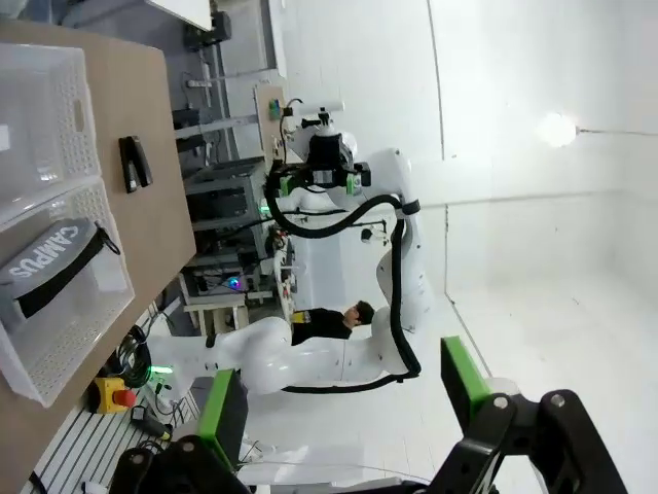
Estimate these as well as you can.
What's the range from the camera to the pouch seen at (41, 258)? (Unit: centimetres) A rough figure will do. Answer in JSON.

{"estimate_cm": 39}

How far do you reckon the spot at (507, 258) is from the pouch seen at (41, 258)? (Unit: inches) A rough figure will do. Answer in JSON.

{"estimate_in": 194}

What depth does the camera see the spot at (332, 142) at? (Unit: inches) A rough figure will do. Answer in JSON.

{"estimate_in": 24}

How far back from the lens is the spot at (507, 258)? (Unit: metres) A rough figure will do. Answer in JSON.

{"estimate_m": 4.52}

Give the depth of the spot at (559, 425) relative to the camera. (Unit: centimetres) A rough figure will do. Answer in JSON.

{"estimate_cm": 8}

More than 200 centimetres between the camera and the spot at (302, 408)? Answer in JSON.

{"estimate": true}

